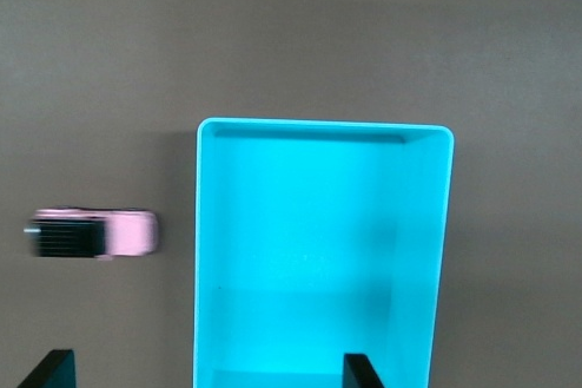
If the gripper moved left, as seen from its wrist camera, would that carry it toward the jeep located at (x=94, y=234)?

yes

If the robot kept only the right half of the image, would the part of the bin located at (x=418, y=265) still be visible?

yes

